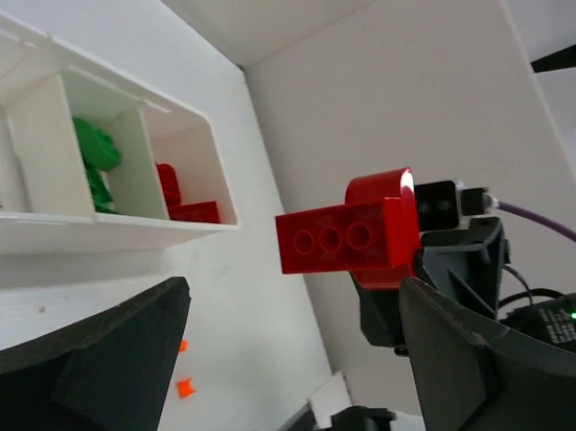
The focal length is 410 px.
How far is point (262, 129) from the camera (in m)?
0.932
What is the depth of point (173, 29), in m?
0.664
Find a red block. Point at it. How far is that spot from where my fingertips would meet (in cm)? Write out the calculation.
Where the fingertips would meet: at (298, 285), depth ≈ 14.9 cm
Red block: at (362, 235), depth ≈ 18.2 cm
Forward = object depth - fingertip depth = 18.2 - 14.9 = 3.3 cm
Right of the fingertips ≈ 2.7 cm
Down from the fingertips ≈ -1.9 cm
Straight-line distance = √(forward² + right² + down²) = √(3.3² + 2.7² + (-1.9)²) = 4.7 cm
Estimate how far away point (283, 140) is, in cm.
91.4
